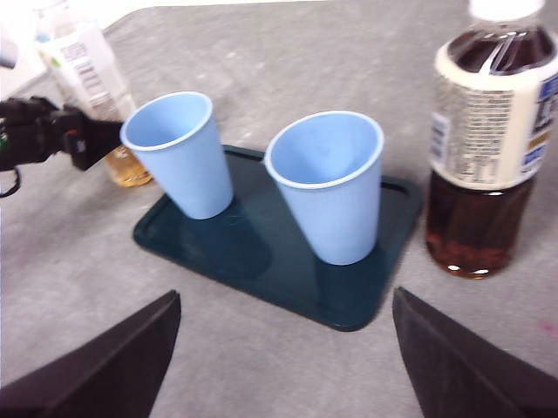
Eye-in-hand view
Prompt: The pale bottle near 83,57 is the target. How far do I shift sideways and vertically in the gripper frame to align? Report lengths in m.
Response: Shift 0.180 meters to the left and 0.070 meters up.

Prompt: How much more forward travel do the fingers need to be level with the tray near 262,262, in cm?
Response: 20.5 centimeters more.

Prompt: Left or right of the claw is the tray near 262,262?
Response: Left, no doubt.

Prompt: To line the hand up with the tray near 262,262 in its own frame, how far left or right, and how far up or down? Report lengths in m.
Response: To line the gripper up with the tray near 262,262 in its own frame, it should move 0.021 meters to the left and 0.101 meters down.

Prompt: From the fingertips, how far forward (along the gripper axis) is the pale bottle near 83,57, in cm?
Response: 27.1 centimeters in the pointing direction.

